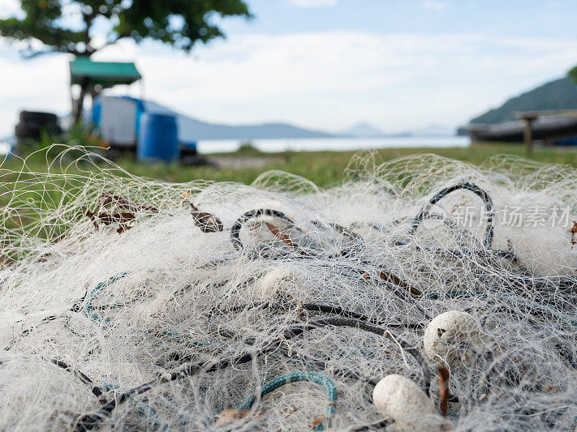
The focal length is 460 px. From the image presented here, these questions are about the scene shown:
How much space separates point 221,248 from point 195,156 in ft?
28.5

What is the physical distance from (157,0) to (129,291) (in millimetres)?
18212

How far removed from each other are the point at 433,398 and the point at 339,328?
0.36 m

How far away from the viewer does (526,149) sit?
1057cm

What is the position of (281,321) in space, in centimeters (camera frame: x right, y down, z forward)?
(-2, 35, 154)

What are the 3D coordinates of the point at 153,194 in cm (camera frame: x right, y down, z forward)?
(-70, -11, 239)

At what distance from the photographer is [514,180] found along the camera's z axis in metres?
3.43

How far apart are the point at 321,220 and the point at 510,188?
4.87 feet

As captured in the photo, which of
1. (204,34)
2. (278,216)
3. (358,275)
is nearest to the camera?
(358,275)

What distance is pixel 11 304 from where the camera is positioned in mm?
1753

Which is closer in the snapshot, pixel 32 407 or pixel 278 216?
pixel 32 407

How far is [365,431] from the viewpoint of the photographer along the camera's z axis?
44.1 inches

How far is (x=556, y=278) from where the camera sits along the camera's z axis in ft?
6.00

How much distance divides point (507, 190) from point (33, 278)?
8.26ft

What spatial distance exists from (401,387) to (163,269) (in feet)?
3.14

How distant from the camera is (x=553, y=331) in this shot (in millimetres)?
1553

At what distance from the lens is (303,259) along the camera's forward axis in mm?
1751

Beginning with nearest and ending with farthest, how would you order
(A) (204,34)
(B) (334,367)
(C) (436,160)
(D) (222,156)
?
(B) (334,367) → (C) (436,160) → (D) (222,156) → (A) (204,34)

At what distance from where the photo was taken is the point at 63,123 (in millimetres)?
12859

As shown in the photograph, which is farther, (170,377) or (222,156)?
(222,156)

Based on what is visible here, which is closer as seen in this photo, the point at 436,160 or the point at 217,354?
the point at 217,354

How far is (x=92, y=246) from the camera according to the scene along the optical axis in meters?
2.01

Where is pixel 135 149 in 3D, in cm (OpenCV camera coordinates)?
(-343, -149, 1023)
